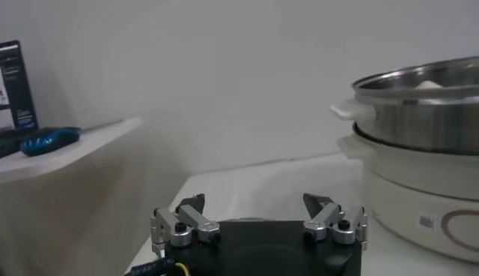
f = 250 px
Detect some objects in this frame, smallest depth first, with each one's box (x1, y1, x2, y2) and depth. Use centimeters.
stainless steel steamer pot: [331, 57, 479, 155], 26.2 cm
white electric cooker: [338, 134, 479, 262], 29.6 cm
blue computer mouse: [20, 128, 81, 156], 40.7 cm
white electric cooker: [130, 154, 479, 276], 56.8 cm
black laptop: [0, 40, 38, 158], 66.3 cm

